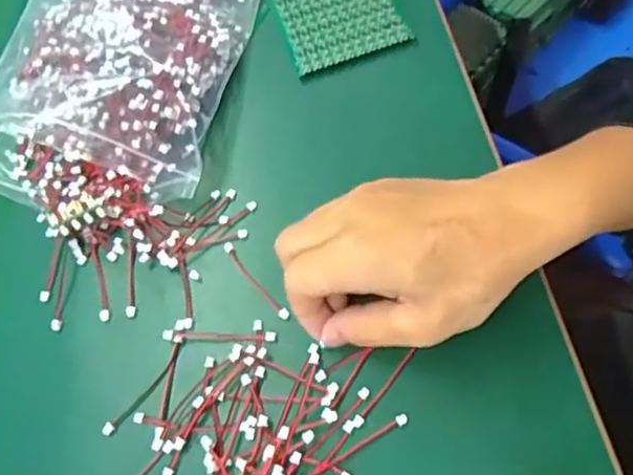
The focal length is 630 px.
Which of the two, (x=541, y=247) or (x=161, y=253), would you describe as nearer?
(x=541, y=247)

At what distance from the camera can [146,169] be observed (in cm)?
37.9

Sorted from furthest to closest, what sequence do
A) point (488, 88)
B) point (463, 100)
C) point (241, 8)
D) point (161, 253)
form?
point (488, 88)
point (241, 8)
point (463, 100)
point (161, 253)

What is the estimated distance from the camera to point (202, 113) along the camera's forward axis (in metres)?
0.392

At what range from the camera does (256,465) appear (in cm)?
30.1

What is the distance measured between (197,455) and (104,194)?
0.159 m

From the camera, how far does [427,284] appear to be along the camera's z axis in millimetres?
264

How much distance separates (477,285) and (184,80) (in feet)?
0.744

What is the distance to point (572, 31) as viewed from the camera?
0.863 metres

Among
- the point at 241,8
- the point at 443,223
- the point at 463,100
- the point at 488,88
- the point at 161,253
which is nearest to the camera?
the point at 443,223

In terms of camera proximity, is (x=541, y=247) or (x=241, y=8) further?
(x=241, y=8)

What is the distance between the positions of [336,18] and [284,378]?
9.56 inches

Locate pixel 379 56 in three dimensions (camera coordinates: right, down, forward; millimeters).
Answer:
(42, -120, 405)

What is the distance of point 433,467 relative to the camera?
11.36 inches

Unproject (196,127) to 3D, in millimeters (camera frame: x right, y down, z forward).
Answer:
(-71, -67, 383)

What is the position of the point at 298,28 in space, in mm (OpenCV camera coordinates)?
(-12, -142, 423)

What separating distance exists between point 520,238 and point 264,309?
14.1 centimetres

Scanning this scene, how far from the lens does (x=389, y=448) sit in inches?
11.64

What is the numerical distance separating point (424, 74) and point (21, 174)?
261mm

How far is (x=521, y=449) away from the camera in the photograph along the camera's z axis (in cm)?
28.6

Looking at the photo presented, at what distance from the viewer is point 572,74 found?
33.04 inches

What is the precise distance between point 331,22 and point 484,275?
0.232 m

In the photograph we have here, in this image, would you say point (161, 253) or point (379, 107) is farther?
point (379, 107)
